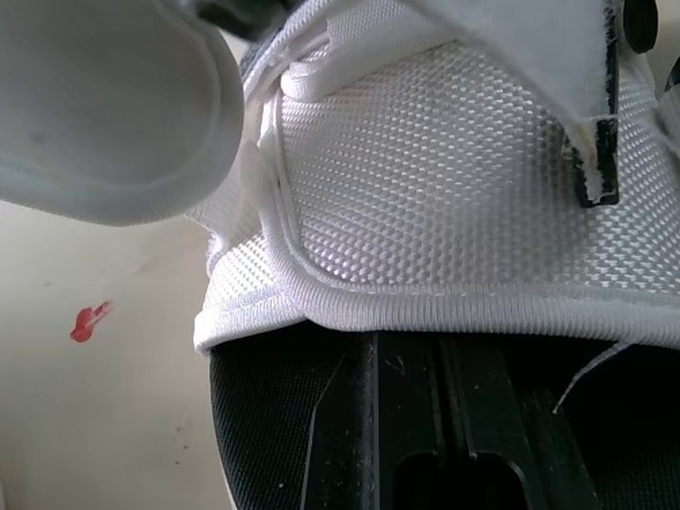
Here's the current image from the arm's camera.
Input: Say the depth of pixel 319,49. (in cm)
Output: 9.9
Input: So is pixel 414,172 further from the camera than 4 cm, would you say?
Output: yes
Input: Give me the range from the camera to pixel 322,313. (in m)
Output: 0.078
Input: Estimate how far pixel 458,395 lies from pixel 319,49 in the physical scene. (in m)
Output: 0.068
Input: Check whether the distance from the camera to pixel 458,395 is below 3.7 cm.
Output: no
